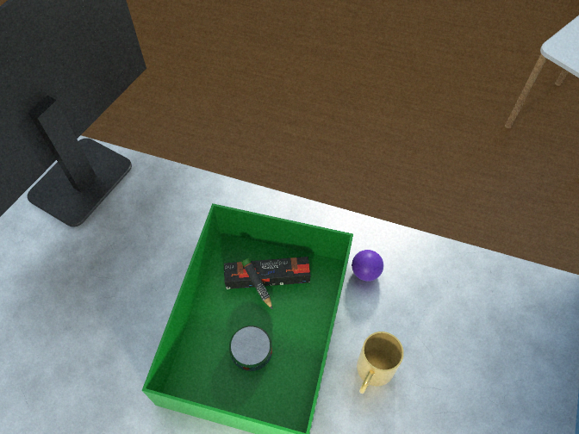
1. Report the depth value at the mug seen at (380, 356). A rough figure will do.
113 centimetres
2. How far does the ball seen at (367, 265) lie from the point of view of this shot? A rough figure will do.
116 centimetres
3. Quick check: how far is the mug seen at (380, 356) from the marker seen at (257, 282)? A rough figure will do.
29 centimetres
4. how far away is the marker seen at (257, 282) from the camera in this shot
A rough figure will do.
116 centimetres
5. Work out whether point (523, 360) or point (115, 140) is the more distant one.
point (115, 140)
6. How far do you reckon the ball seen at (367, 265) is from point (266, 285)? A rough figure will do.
22 centimetres
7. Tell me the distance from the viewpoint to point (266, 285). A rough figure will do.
120 centimetres
